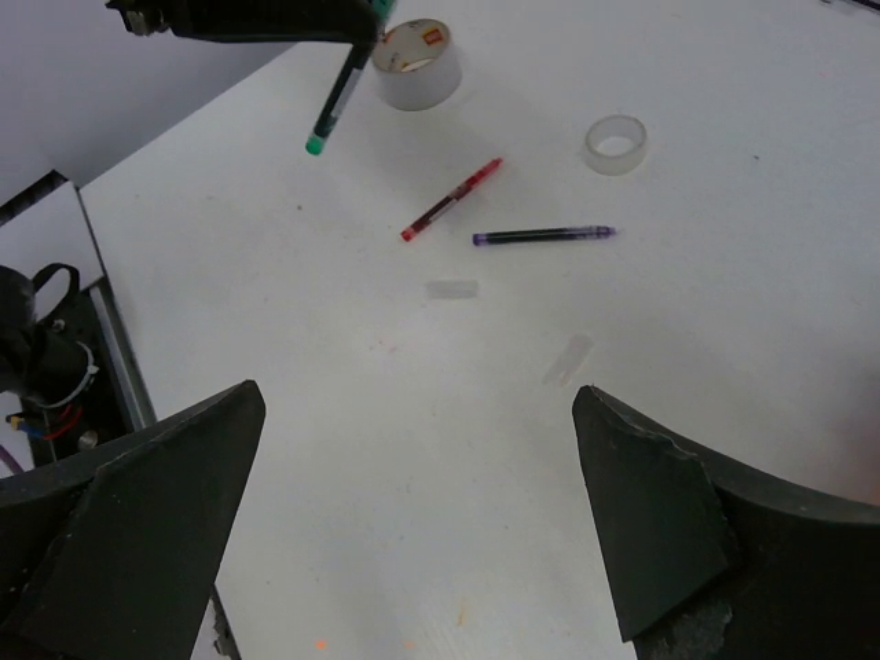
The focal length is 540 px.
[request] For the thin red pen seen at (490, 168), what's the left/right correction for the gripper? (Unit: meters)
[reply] right 0.049 meters
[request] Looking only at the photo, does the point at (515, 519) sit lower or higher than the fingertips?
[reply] lower
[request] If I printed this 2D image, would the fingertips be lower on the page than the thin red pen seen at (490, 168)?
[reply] yes
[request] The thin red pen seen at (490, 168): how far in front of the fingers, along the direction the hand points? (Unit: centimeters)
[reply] 34.5 centimeters
